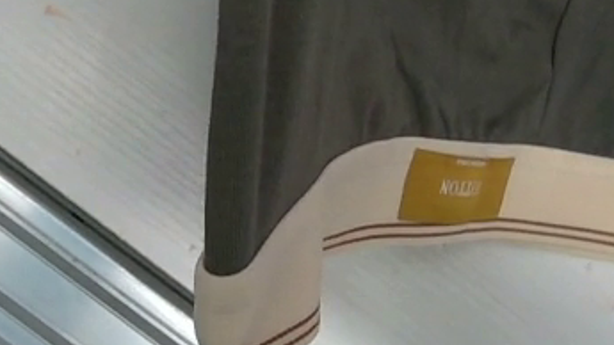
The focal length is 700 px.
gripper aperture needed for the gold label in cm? About 2.4 cm.
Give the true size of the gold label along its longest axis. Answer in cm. I'd put the gold label at 3.7 cm.
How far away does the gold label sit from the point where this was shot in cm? Roughly 25.7 cm from the viewpoint.
